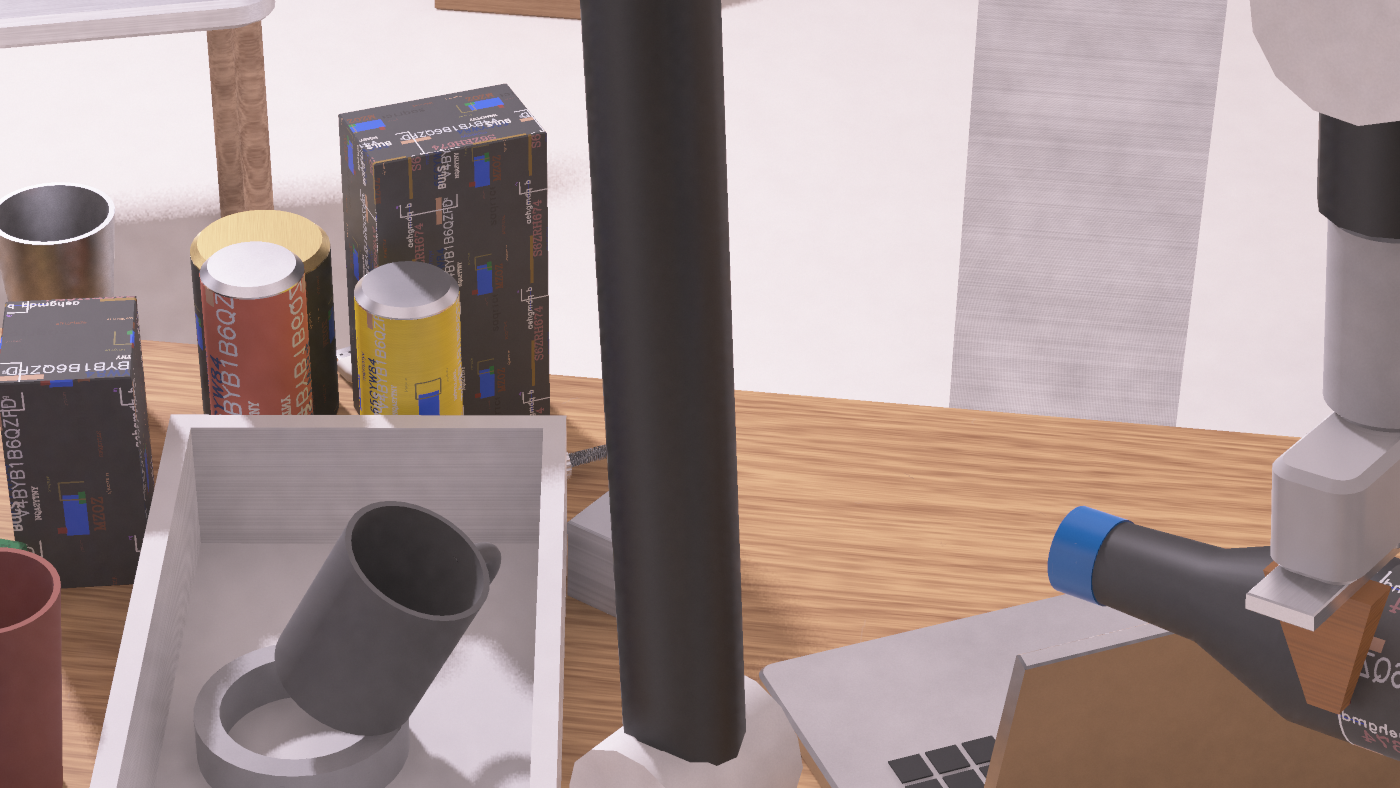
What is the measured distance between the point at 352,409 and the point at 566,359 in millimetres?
1515

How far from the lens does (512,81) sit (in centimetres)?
374.6

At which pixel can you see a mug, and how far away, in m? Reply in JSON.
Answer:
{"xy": [372, 638], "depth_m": 1.393}

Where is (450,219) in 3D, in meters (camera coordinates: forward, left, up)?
(1.612, 0.129, 0.090)

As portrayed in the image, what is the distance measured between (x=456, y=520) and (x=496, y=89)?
230 millimetres

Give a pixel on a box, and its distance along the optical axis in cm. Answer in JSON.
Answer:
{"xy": [462, 223], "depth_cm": 161.6}

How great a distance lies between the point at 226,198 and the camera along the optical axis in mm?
3434

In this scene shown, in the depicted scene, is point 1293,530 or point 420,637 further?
point 420,637

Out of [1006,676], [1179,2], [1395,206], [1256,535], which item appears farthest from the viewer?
[1179,2]

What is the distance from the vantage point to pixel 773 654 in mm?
1544

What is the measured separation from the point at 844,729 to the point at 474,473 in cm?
24.5

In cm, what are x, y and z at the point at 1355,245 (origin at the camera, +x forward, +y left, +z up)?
(89.4, -18.8, 4.3)

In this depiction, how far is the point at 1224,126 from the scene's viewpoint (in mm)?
3682

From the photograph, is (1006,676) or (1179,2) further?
(1179,2)

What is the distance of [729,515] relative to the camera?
116.0 centimetres

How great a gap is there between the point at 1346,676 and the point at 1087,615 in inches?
24.31

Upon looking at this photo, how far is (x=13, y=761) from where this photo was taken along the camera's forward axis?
1409 millimetres

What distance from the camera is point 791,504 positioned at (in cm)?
165.1

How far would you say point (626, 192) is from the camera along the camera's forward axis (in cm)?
108.0
